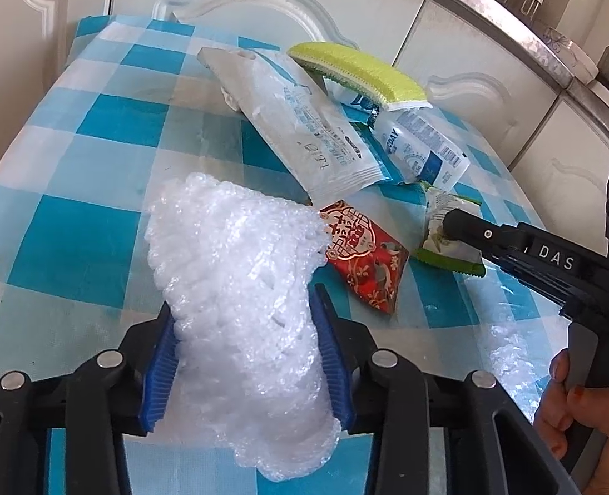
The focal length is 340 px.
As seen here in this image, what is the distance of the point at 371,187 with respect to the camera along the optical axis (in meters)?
0.260

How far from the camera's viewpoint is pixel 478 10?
0.356 meters

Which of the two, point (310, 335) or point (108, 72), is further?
point (108, 72)

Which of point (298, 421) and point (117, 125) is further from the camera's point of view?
point (117, 125)

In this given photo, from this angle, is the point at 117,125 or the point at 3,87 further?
the point at 3,87

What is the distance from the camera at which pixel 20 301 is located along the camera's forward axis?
0.343 feet

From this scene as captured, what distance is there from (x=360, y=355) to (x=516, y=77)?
0.638 meters

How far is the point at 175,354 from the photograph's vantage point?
0.099 metres

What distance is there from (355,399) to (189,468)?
75 millimetres

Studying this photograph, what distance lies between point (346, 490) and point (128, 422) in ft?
0.347

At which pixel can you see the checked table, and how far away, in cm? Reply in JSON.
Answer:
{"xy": [75, 156], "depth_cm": 15.9}

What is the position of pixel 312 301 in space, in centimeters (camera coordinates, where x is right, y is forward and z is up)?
(0.3, 11.4, -1.8)

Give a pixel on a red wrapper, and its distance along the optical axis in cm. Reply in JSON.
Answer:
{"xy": [364, 256], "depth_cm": 18.4}

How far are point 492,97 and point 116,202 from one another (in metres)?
0.624

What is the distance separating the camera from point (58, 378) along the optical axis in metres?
0.068

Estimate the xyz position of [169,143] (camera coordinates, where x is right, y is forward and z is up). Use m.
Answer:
(-0.085, 0.197, 0.066)

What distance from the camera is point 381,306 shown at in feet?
0.594

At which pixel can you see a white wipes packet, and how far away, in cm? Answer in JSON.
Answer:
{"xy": [302, 122], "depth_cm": 21.3}

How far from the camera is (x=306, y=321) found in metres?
0.106

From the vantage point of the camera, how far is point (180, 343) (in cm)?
10.0
